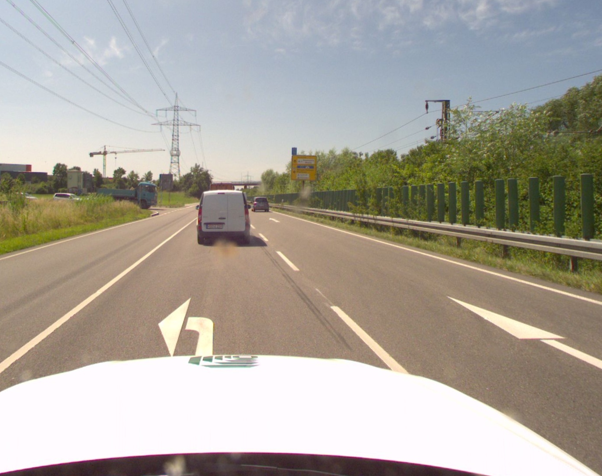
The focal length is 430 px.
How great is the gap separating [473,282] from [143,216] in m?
28.9

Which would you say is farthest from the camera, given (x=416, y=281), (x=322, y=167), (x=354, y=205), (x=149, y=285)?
(x=322, y=167)

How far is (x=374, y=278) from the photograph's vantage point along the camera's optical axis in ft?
27.6

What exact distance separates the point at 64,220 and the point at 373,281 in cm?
1832

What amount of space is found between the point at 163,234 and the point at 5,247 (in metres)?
6.40

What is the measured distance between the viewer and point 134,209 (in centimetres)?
3796

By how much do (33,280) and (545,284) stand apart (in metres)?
9.15

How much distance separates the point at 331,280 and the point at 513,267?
163 inches

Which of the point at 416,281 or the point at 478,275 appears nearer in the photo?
the point at 416,281

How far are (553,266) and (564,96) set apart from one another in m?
69.8

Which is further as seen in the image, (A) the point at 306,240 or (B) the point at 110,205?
(B) the point at 110,205

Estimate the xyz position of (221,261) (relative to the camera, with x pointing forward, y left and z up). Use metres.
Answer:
(10.05, 1.95, -0.55)

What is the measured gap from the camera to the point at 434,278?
8570 mm

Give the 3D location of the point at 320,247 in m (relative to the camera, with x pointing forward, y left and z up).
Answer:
(13.26, -0.47, -0.26)

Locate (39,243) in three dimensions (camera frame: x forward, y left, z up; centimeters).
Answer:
(1333, 902, -27)

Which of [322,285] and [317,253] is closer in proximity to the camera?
[322,285]

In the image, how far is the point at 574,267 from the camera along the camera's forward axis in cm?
953

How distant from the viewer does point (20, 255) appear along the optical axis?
10.7m

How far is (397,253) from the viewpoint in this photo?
12.1 metres

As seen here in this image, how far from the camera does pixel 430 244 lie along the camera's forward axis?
1376 cm

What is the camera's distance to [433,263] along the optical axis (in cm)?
1040

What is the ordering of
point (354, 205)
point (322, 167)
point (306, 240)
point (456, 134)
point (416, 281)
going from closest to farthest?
point (416, 281)
point (306, 240)
point (456, 134)
point (354, 205)
point (322, 167)

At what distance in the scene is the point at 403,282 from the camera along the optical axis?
8106 mm
